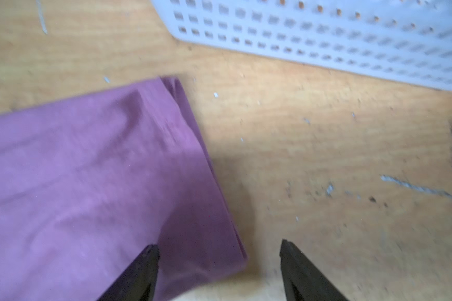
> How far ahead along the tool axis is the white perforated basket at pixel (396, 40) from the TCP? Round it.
Roughly 7 centimetres.
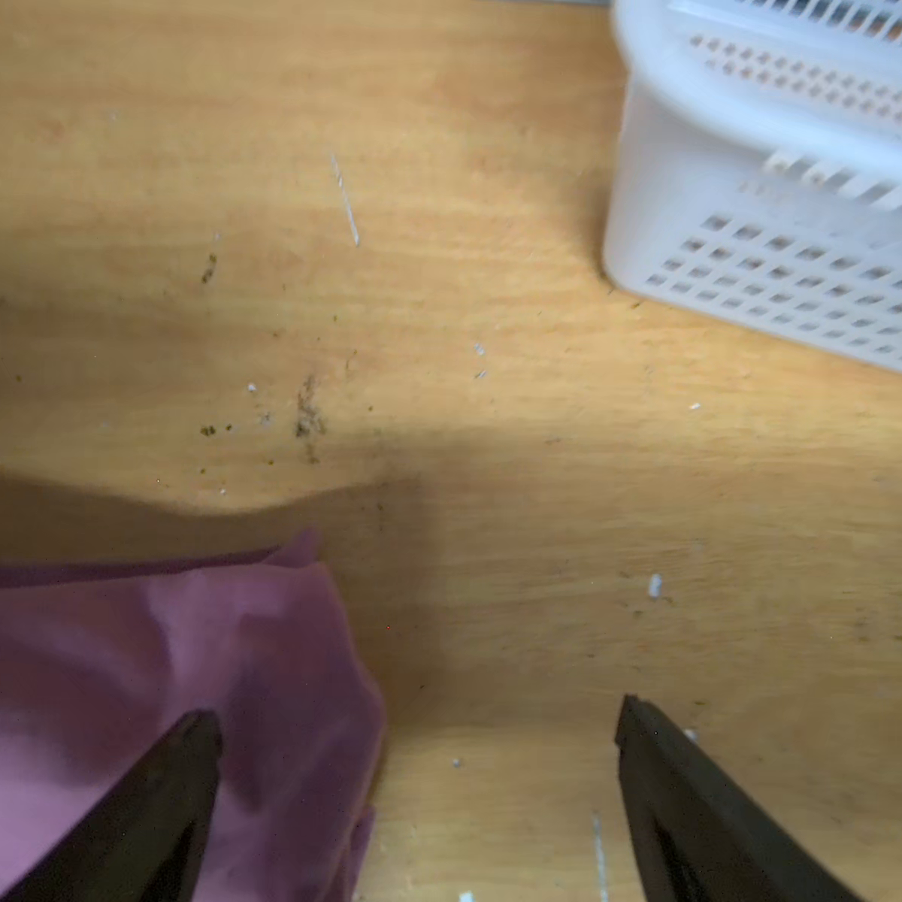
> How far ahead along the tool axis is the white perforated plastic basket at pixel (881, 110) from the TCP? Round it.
Roughly 26 centimetres.
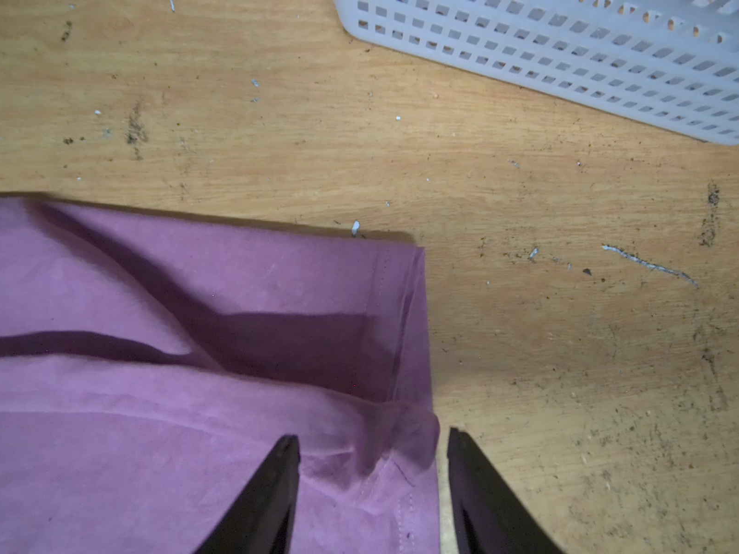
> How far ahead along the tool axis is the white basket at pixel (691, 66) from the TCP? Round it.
Roughly 12 centimetres.
